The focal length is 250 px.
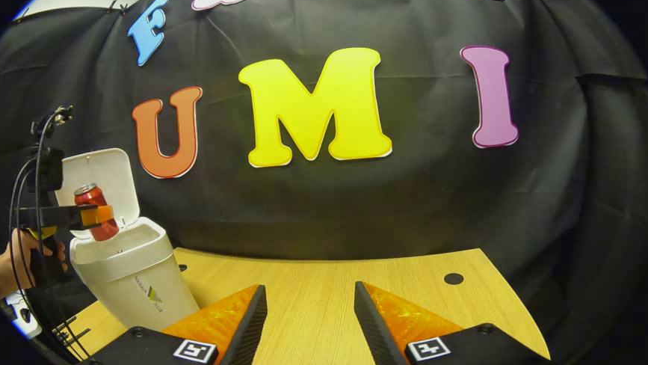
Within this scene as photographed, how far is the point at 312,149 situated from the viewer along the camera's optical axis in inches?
22.35

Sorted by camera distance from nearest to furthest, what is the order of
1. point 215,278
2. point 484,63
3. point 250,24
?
point 484,63 < point 250,24 < point 215,278

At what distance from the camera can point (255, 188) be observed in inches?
24.38

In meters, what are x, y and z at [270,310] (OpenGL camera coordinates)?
(-0.123, -0.345, -0.480)

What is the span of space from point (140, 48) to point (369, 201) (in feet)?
3.28

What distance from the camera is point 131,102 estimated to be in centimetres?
59.8

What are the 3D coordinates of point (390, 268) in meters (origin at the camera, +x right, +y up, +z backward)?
(0.192, -0.279, -0.626)

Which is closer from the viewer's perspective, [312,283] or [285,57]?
[285,57]

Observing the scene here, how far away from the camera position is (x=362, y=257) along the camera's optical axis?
672 millimetres

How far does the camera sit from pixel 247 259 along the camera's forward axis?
0.71 metres

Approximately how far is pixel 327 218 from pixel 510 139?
0.55 m

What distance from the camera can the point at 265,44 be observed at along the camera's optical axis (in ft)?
1.72

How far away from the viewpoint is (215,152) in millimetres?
605

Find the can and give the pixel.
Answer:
(89, 197)

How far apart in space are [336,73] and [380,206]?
0.39m

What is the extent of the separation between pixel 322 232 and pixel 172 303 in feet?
1.42

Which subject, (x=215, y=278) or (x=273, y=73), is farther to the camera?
(x=215, y=278)

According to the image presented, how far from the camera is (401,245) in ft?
2.11
